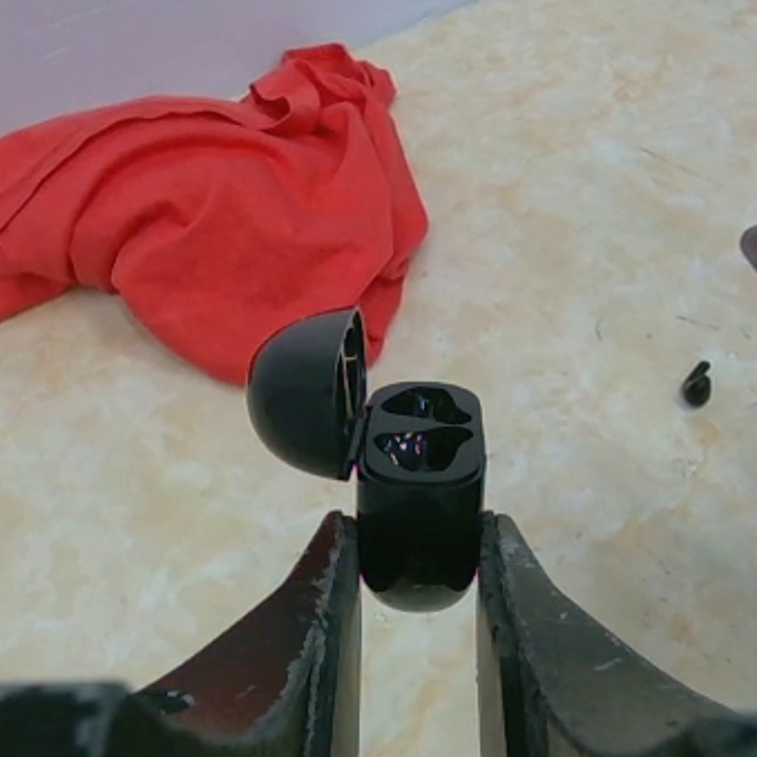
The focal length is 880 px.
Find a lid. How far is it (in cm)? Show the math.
Pixel: (307, 391)
Edges: (307, 320), (307, 470)
Span in pixels = 470 − 320 = 150 px
Real span ≈ 2.4 cm
Depth = focal length × real span / span in pixels = 880 × 2.4 / 150 = 14.1 cm
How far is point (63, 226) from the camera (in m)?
0.457
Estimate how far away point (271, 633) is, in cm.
9.3
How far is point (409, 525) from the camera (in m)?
0.132
